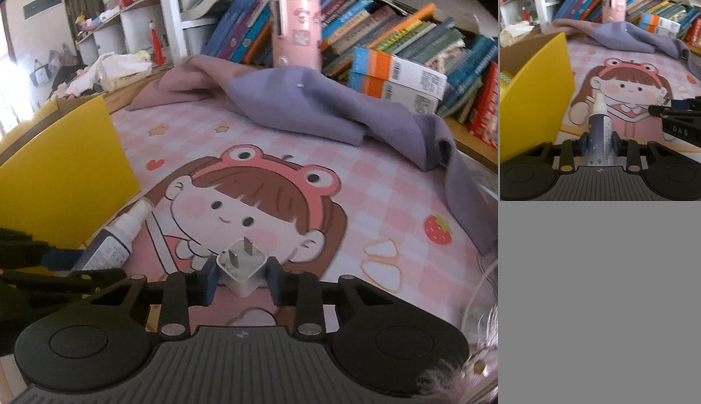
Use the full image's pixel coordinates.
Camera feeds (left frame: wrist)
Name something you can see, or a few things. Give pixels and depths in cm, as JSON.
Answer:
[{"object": "white plug adapter", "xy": [241, 270], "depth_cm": 12.5}, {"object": "bottle", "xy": [114, 239], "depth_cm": 15.5}, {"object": "box", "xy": [62, 174], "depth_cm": 15.5}]

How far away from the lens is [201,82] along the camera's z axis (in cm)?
36.2

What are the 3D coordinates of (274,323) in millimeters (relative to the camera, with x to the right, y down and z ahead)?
(21, 76, 137)

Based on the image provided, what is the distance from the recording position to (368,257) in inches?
6.33

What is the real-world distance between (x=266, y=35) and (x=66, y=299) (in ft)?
1.64

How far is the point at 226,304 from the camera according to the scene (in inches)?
5.90

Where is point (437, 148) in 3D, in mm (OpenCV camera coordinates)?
(229, -68, 193)

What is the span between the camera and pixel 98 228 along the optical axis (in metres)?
0.21

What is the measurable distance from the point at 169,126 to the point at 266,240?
26.5cm

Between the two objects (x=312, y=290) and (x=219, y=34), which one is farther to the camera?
(x=219, y=34)

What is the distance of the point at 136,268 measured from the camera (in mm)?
173

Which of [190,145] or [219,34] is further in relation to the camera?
[219,34]

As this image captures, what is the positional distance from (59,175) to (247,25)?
1.489 feet

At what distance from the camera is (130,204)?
0.748ft

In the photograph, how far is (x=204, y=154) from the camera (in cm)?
27.6

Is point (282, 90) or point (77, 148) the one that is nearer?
point (77, 148)

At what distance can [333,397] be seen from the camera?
3.3 cm

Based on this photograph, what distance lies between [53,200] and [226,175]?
0.578ft
